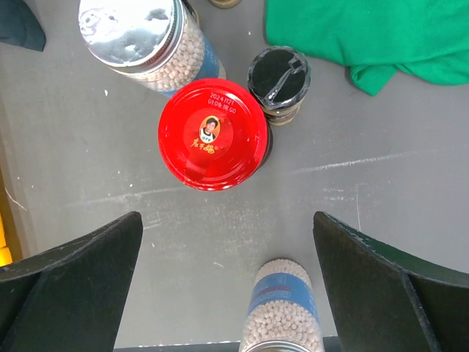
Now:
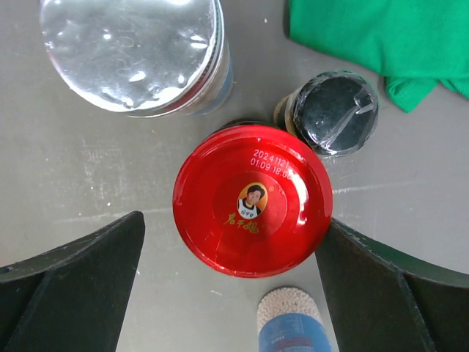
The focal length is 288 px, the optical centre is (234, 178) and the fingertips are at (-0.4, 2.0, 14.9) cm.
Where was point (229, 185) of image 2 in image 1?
[193, 119]
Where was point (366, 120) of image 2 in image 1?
[300, 78]
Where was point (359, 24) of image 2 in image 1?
[321, 28]
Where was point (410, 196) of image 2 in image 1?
[386, 170]
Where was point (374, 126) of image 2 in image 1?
[307, 84]
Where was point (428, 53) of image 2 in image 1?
[379, 44]
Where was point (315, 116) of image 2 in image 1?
[262, 78]
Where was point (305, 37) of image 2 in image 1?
[279, 41]
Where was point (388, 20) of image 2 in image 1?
[343, 21]
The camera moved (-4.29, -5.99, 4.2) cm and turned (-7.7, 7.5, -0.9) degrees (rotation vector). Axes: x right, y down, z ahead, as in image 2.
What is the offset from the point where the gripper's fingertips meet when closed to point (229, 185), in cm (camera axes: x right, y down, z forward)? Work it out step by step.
Match in image 1: (193, 119)
Lens distortion: small
Without the rotation = (193, 119) rotated by (7.7, -7.5, 0.9) degrees = (152, 74)
Parallax in y = 74 - 185 = -111 px
Pixels from centre = 74 - 178 = -104 px
Depth = (focal length · move down - pixels from centre · move ahead) / parallax = (288 · (-5.99) - (-104) · 4.2) / (-111) = (-1725.12 - (-436.8)) / (-111) = -1288.32 / (-111) = 11.6 cm
Right of the camera = (x - centre x) · depth / focal length = (229 - 234) · 11.6 / 288 = -0.2 cm
Down from the camera = (y - centre y) · depth / focal length = (185 - 178) · 11.6 / 288 = 0.3 cm
Offset = (right, down, depth) - fingertips = (-0.2, 0.3, 11.6) - (-0.4, 2.0, 14.9) = (0.2, -1.7, -3.3) cm
Would closing now pinch that exact spot? no
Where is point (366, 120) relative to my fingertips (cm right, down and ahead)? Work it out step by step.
Match in image 1: (300, 78)
Lens distortion: small
Without the rotation = (300, 78) rotated by (7.7, -7.5, 0.9) degrees = (266, 36)
Parallax in x = 266 - 366 = -100 px
Pixels from centre = 266 - 234 = 32 px
Depth = (focal length · move right - pixels from centre · move ahead) / parallax = (288 · (-4.29) - 32 · 4.2) / (-100) = (-1235.52 - 134.4) / (-100) = -1369.92 / (-100) = 13.7 cm
Right of the camera = (x - centre x) · depth / focal length = (366 - 234) · 13.7 / 288 = 6.3 cm
Down from the camera = (y - centre y) · depth / focal length = (120 - 178) · 13.7 / 288 = -2.8 cm
Offset = (right, down, depth) - fingertips = (6.3, -2.8, 13.7) - (-0.4, 2.0, 14.9) = (6.7, -4.8, -1.2) cm
Would closing now pinch that exact spot? no
